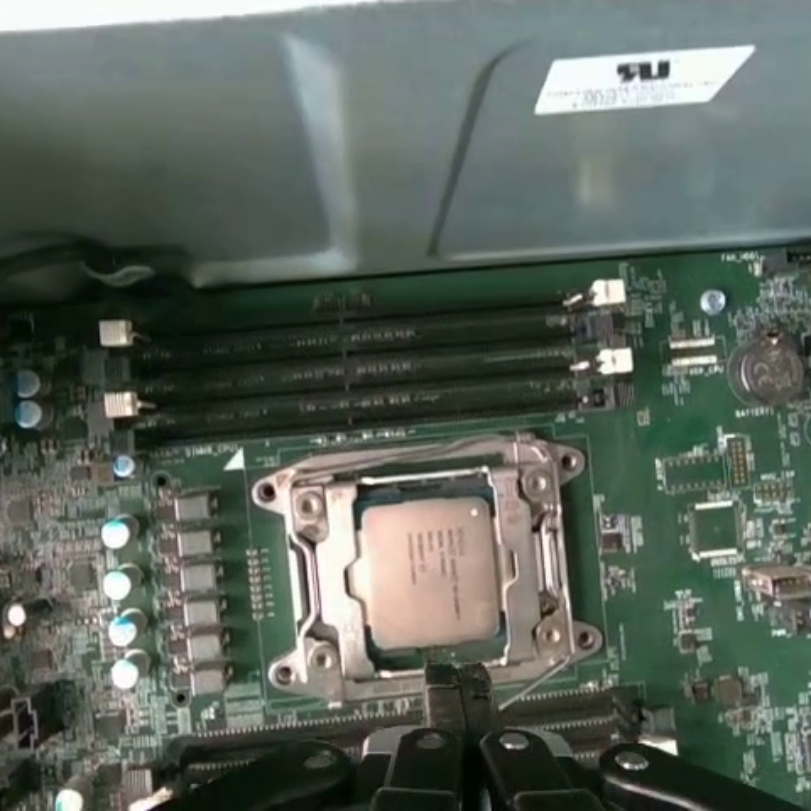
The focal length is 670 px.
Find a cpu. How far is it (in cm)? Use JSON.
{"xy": [438, 573], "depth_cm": 19.9}
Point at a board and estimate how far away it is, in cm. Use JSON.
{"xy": [715, 507], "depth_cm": 21.3}
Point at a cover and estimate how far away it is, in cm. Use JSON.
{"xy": [527, 507], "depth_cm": 20.2}
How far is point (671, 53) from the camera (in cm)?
9.7
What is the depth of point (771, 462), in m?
0.21
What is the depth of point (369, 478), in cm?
20.0
